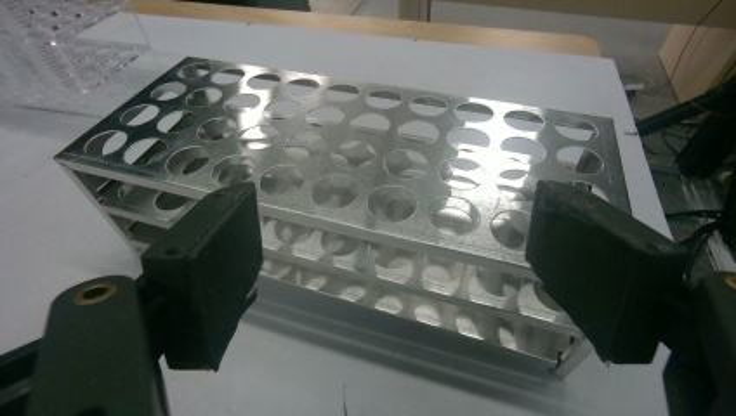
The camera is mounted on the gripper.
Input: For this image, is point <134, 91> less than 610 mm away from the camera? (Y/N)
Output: Y.
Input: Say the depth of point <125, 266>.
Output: Roughly 218 mm.
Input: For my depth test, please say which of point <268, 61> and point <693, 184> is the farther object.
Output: Point <693, 184>.
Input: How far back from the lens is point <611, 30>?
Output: Roughly 2037 mm.
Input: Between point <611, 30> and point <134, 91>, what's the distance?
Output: Roughly 2448 mm.
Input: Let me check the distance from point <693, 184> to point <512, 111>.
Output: Roughly 1409 mm.
